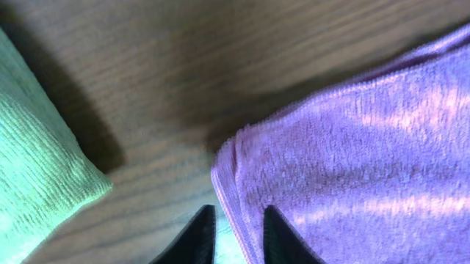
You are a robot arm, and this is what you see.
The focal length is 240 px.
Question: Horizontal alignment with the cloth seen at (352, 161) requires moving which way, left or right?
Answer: Right

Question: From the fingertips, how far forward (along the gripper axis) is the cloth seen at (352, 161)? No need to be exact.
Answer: 61 mm

